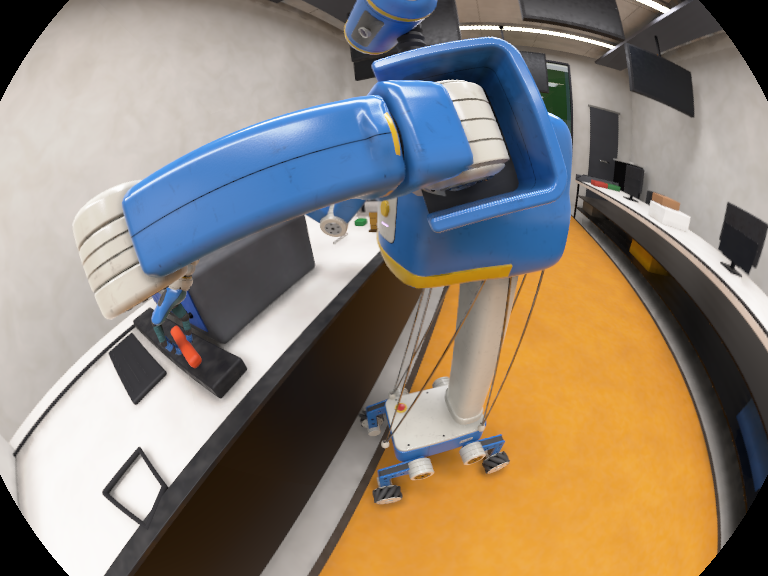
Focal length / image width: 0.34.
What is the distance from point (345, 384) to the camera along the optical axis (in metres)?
1.005

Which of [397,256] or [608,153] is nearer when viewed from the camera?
[397,256]

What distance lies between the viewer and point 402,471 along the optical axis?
2.488ft

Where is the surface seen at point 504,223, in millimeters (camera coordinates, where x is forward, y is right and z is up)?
(354, 183, 98)

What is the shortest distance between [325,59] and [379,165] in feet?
16.331

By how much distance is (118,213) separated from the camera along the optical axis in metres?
0.106

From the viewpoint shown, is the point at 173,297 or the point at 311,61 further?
the point at 311,61

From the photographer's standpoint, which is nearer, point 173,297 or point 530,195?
point 530,195

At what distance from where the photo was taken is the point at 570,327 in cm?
159.0

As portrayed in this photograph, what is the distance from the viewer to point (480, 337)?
60.2 cm

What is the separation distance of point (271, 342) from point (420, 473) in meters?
0.659

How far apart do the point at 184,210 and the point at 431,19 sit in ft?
12.021

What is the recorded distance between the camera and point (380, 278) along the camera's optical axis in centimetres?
121.3

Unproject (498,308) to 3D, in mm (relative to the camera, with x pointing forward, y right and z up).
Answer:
(550, 263, -47)

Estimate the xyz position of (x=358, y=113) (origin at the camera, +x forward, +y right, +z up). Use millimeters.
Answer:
(147, -17, 119)

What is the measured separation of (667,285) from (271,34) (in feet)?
18.288

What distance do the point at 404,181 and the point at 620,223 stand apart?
12.556 feet

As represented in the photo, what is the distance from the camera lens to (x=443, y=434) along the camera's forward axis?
794 millimetres

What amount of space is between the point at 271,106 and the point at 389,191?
11.772ft

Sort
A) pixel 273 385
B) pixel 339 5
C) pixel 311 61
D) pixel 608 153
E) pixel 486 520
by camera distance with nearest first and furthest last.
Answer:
pixel 273 385 < pixel 486 520 < pixel 339 5 < pixel 311 61 < pixel 608 153

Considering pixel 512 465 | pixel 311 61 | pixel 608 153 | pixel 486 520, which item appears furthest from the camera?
pixel 608 153

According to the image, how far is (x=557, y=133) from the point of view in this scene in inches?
11.55

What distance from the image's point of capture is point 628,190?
7.953ft
